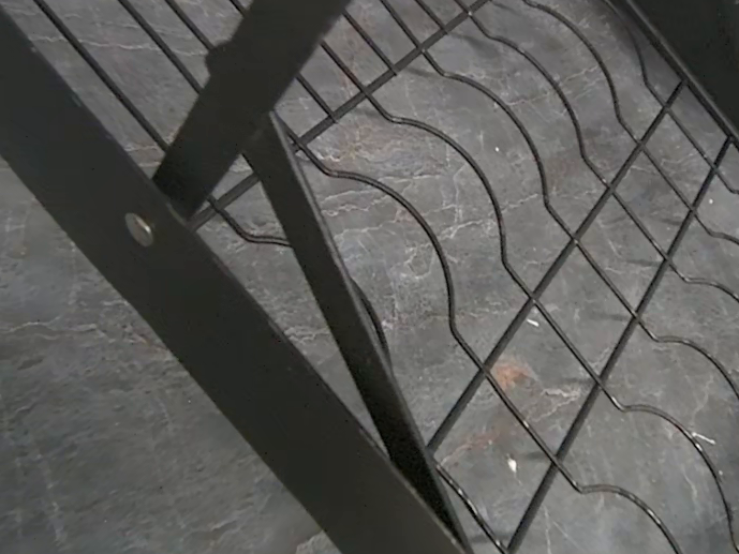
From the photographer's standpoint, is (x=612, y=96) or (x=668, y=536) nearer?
(x=668, y=536)

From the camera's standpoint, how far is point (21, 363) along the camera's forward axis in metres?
0.196

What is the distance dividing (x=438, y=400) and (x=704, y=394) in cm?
13.3

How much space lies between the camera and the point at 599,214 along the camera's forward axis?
1.005 ft

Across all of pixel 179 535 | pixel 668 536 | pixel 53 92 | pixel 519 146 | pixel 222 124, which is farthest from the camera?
pixel 519 146

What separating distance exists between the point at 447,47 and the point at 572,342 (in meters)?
0.125

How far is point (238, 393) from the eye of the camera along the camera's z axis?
0.579 feet

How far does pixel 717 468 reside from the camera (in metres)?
0.290

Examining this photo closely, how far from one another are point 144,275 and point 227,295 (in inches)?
1.27

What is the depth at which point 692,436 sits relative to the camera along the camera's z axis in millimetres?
289

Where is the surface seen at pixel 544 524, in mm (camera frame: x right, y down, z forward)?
(59, 77, 245)

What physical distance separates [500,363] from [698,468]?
9.9 cm

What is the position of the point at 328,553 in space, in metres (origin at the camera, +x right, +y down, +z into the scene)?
(-0.011, 0.073, 0.215)

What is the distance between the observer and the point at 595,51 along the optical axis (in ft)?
1.044

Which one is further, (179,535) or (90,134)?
(179,535)

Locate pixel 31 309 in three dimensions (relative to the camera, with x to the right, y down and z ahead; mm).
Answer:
(-89, 7, 200)

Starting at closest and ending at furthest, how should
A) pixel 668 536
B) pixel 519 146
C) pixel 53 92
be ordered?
1. pixel 53 92
2. pixel 668 536
3. pixel 519 146

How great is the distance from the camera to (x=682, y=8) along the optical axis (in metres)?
0.325

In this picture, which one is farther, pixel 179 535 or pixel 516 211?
pixel 516 211

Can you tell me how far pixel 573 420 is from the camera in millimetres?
261

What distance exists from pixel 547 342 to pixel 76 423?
15.8 cm

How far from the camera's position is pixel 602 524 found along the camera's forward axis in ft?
0.835

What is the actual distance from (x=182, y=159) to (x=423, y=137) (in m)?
0.145
